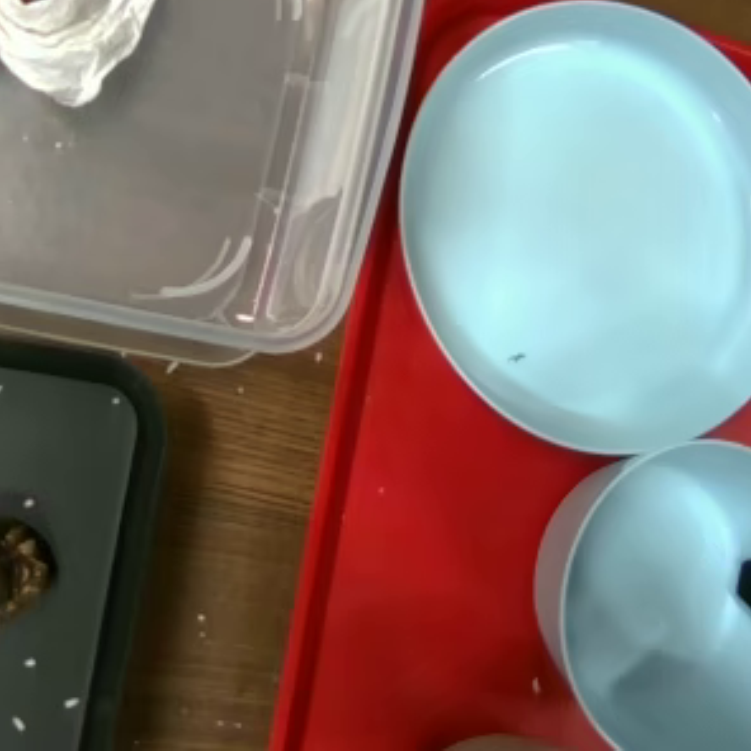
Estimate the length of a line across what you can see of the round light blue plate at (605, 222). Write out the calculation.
True span ≈ 18.6 cm
Edge pixels: (603, 3), (603, 452)
Span in pixels = 452 - 3 = 449 px
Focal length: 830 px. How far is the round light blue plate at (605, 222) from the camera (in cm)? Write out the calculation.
Depth = focal length × true span / span in pixels = 830 × 18.6 / 449 = 34.4 cm
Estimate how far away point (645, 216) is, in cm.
35.5
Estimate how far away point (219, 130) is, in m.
0.312
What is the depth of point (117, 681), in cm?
28.0
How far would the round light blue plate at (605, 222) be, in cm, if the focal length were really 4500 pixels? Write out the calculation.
Depth = focal length × true span / span in pixels = 4500 × 18.6 / 449 = 186.4 cm
